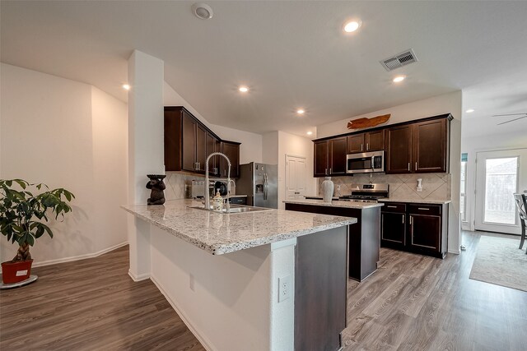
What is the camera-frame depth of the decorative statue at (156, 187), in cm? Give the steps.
Opposite edges: (155, 174), (155, 205)
Actual size parallel to the image plane ≈ 35.0 cm
Apparent size = 205 - 174 = 31 px
Focal length ≈ 210 px
Distance from the camera = focal length · actual size / apparent size = 210 · 35.0 / 31 = 237.1 cm
